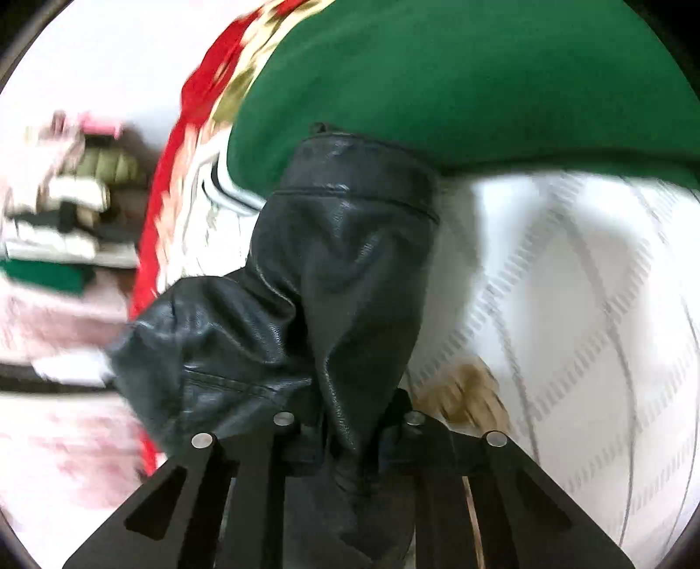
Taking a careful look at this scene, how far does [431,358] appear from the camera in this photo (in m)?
0.119

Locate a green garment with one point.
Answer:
[460, 75]

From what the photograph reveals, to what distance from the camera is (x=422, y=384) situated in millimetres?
121

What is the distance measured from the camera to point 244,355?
0.338 ft

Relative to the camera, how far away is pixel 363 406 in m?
0.080

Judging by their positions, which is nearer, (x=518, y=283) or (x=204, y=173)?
(x=518, y=283)

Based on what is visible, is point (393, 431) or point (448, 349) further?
point (448, 349)

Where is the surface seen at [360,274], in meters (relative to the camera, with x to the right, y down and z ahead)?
(0.004, -0.007, 0.086)

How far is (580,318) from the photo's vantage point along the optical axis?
7.9 cm

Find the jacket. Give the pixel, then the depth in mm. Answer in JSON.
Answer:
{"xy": [333, 272], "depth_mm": 89}

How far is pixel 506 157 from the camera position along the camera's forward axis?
9.4 cm

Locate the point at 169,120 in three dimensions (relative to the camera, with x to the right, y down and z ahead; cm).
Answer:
(-98.7, -96.7, 98.9)

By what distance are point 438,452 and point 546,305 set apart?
0.240 feet

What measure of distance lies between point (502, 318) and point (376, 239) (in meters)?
0.063

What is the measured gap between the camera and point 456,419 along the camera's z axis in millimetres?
109

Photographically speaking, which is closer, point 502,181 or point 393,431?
point 393,431

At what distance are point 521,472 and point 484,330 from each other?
6.5 cm

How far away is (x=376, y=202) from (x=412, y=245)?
0.061ft

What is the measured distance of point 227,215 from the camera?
9.61 inches
